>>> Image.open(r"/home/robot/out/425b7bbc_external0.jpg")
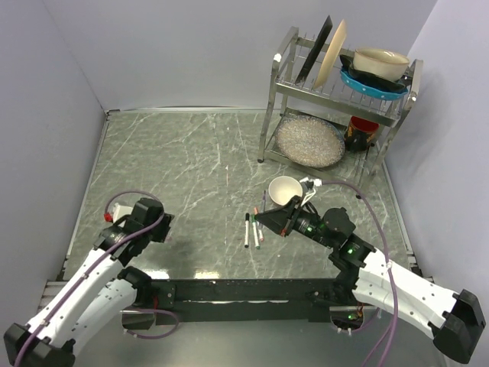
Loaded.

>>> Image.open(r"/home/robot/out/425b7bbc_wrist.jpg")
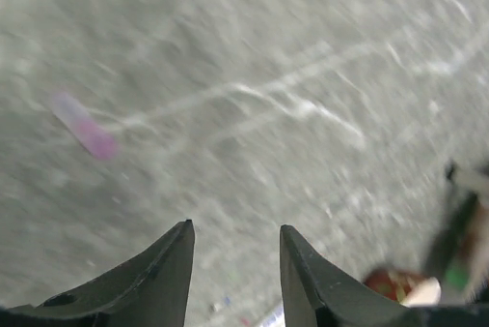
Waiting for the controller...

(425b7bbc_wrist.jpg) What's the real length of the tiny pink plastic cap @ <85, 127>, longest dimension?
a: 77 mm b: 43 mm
b
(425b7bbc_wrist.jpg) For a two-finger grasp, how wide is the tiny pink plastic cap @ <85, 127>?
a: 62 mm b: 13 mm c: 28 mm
b
